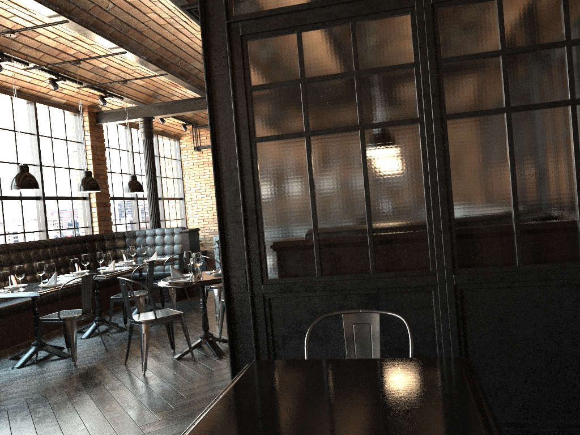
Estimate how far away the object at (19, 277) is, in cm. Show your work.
Edge pixels: (19, 265), (21, 287)
Actual size: about 23.2 cm
Size in the image = sqrt((21 - 19)^2 + (287 - 265)^2) = 22 px
Focal length: about 500 px
Distance from the camera = focal length * actual size / size in the image = 500 * 23.2 / 22 = 527.3 cm
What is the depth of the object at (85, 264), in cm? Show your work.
Edge pixels: (86, 253), (87, 272)
Actual size: about 23.8 cm
Size in the image = sqrt((87 - 86)^2 + (272 - 253)^2) = 19 px
Distance from the camera = focal length * actual size / size in the image = 500 * 23.8 / 19 = 626.3 cm
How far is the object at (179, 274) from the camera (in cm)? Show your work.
Edge pixels: (169, 267), (189, 277)
Actual size: about 21.9 cm
Size in the image = sqrt((189 - 169)^2 + (277 - 267)^2) = 22 px
Distance from the camera = focal length * actual size / size in the image = 500 * 21.9 / 22 = 497.7 cm
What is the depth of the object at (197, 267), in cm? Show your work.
Edge pixels: (197, 252), (200, 278)
Actual size: about 24.8 cm
Size in the image = sqrt((200 - 197)^2 + (278 - 252)^2) = 26 px
Distance from the camera = focal length * actual size / size in the image = 500 * 24.8 / 26 = 476.9 cm
